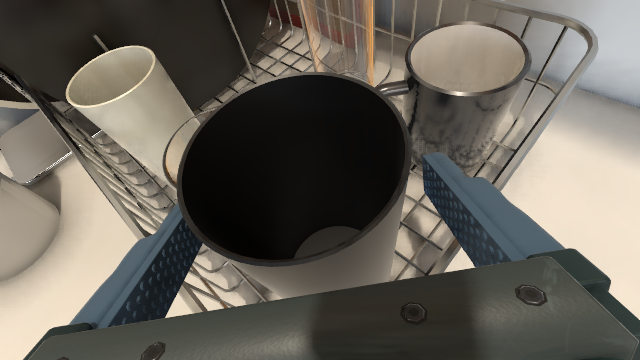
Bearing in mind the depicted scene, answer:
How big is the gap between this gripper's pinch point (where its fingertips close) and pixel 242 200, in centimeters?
3.8

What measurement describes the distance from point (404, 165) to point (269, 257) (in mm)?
126

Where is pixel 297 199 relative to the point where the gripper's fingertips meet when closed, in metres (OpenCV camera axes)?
(-0.010, 0.006, 0.058)

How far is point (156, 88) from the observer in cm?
22.5

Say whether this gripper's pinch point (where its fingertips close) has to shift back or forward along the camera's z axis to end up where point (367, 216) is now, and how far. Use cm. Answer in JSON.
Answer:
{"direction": "forward", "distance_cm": 6.7}

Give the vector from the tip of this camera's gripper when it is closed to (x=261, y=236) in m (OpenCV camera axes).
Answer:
(-0.031, 0.027, 0.035)

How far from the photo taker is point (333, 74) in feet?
0.42

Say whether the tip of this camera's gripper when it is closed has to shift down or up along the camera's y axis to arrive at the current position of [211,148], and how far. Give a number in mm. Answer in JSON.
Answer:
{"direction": "up", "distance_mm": 21}

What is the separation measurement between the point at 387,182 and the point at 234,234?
79mm

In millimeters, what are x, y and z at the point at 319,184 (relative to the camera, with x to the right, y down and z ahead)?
(0, 3, 205)

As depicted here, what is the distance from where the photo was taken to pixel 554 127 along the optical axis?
29.0 cm

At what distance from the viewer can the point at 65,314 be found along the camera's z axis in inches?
10.61

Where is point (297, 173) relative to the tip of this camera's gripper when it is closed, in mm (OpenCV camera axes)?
(-9, -11, 38)

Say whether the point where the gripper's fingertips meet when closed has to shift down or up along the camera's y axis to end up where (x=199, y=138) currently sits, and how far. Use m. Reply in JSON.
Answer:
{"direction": "up", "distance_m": 0.024}

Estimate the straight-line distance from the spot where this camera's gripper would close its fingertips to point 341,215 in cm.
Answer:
9.2

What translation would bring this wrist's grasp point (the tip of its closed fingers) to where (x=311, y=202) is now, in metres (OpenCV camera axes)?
(-0.001, 0.009, 0.068)

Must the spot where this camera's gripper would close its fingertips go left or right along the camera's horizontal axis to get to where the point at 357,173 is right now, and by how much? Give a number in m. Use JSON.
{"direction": "right", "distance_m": 0.027}

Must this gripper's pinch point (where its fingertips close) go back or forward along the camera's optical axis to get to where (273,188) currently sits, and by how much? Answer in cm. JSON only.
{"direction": "forward", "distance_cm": 3.4}

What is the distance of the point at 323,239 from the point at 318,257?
167 mm

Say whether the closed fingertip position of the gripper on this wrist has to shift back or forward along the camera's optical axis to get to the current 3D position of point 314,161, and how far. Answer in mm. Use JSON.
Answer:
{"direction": "forward", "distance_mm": 32}
